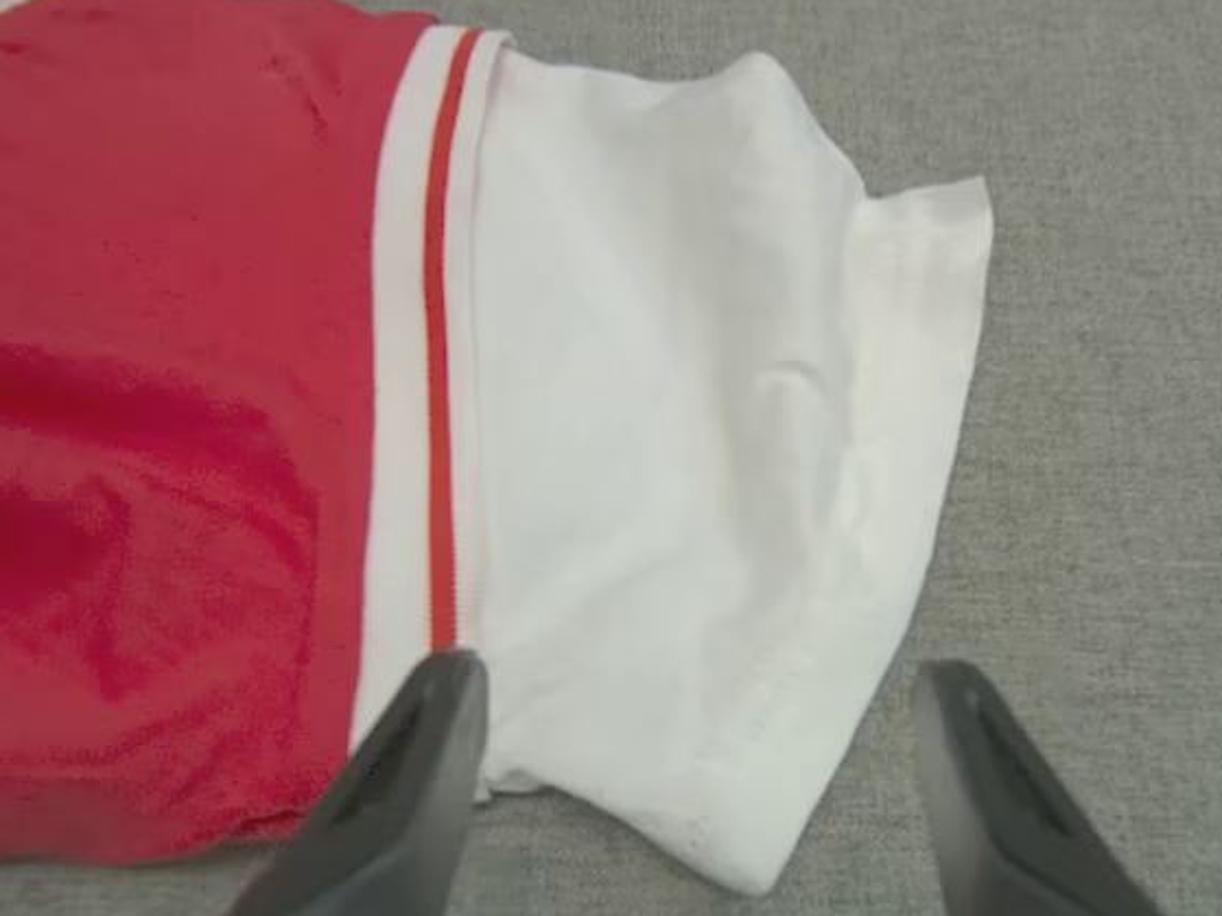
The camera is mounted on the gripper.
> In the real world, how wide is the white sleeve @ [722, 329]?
Approx. 76 mm
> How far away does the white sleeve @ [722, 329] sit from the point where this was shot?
Approx. 183 mm
